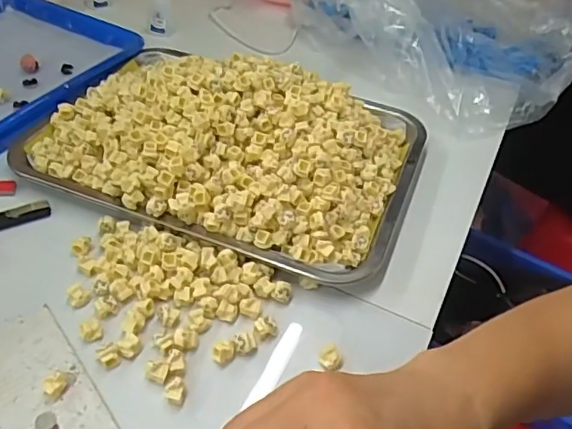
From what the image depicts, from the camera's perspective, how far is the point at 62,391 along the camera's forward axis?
35.7 cm

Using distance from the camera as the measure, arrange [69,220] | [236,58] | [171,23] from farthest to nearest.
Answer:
1. [171,23]
2. [236,58]
3. [69,220]

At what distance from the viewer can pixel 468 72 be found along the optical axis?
2.291ft

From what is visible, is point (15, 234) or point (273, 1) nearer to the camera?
point (15, 234)

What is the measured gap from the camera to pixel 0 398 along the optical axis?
35.1 cm

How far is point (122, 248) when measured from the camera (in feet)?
1.461

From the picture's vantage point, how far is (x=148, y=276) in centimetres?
41.8

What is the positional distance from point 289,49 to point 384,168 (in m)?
0.283

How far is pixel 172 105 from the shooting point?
483mm

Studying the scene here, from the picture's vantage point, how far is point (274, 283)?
42.6 centimetres

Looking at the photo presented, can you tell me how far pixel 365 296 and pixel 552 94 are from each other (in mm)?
433

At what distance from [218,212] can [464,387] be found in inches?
9.06

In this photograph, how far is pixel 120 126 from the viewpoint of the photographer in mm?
480

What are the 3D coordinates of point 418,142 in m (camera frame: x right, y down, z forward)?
(0.135, -0.074, 0.578)

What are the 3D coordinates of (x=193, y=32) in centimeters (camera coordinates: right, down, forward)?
(-12.2, -24.1, 73.3)

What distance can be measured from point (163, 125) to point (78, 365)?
0.707 feet

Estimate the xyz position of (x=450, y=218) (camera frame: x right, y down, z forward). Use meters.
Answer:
(0.145, 0.004, 0.502)

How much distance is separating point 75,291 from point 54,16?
1.506 feet

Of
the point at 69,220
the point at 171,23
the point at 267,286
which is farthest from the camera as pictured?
the point at 171,23

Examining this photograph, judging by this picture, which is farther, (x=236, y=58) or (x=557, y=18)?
(x=557, y=18)

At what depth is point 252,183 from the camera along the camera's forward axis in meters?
0.459

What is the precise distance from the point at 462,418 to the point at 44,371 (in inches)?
10.45

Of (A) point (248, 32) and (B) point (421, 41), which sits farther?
(A) point (248, 32)
